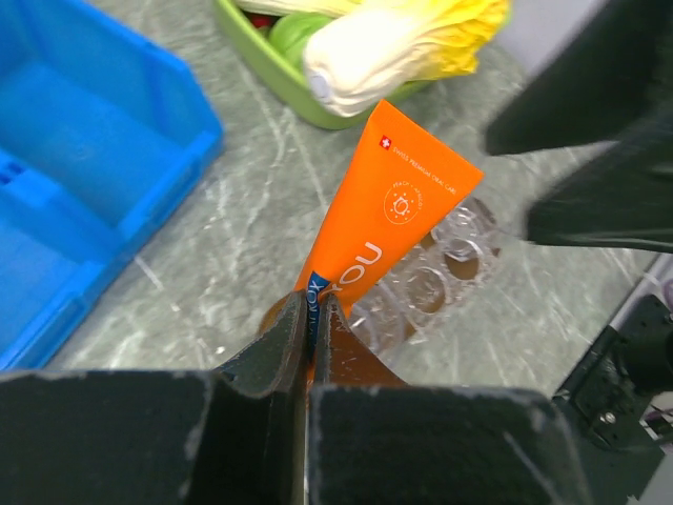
[request] closer to camera: the point at (463, 308) or the point at (380, 64)? Reply in plain English.
[reply] The point at (380, 64) sits closer.
[request] How far off is the point at (434, 63) from whoever took this picture? No need to be exact. Reply in plain English.
[reply] The depth is 0.39 metres.
[request] The point at (380, 64) and the point at (283, 23): distance? No need to be exact. Reply in plain English.
[reply] About 0.13 metres.
[request] depth of the point at (533, 383)
No need to be exact. Reply in plain English.
[reply] The depth is 0.44 metres.
[request] distance from camera to the point at (103, 122)? No need to be exact. Reply in plain English.
[reply] 0.41 metres from the camera.
[request] how about the point at (249, 205), is it farther than 0.33 metres from the camera
[reply] Yes
[request] How far is the point at (283, 23) from where the picture was taken? No need to be exact. Reply in plain English.
[reply] I'd say 0.41 metres.
